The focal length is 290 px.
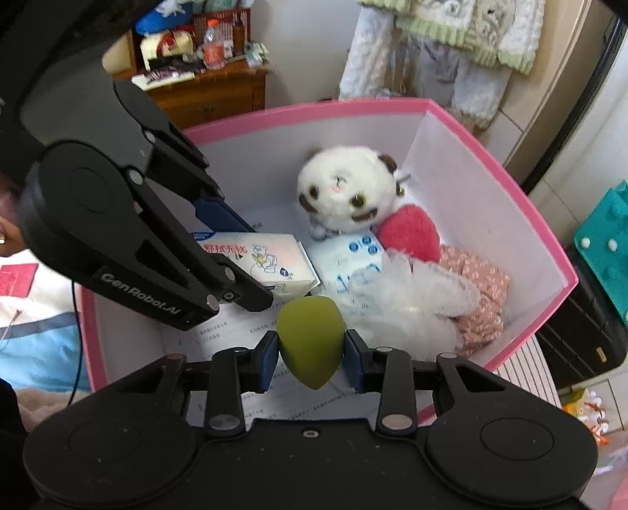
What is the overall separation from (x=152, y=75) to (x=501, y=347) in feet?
3.476

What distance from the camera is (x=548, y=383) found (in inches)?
8.47

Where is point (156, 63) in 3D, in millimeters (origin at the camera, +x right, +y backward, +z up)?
(-505, -681, 688)

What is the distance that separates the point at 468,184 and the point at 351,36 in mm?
1259

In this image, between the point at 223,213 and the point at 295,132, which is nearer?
the point at 223,213

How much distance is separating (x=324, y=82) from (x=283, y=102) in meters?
0.227

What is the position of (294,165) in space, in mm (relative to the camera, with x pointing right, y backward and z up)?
(-13, -236, 90)

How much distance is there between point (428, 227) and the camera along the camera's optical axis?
9.33 inches

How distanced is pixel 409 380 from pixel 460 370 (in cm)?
2.0

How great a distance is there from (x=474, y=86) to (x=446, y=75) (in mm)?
239

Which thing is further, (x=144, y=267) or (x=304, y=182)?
(x=304, y=182)

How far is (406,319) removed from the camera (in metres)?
0.172

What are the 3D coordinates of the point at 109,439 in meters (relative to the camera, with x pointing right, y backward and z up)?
(-0.041, -0.043, -0.035)

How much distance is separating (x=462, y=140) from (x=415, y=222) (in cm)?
8.7

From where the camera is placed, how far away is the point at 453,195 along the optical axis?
0.795 feet

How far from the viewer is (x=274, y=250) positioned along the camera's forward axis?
0.186 meters

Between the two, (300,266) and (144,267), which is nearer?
(144,267)

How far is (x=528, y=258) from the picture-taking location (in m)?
0.183

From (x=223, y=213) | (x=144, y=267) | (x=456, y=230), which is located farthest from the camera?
(x=456, y=230)

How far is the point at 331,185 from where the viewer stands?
0.200 meters

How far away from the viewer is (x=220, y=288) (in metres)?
0.126

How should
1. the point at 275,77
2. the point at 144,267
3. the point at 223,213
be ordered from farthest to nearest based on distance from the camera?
the point at 275,77 > the point at 223,213 > the point at 144,267

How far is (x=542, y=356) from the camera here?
23.0 centimetres
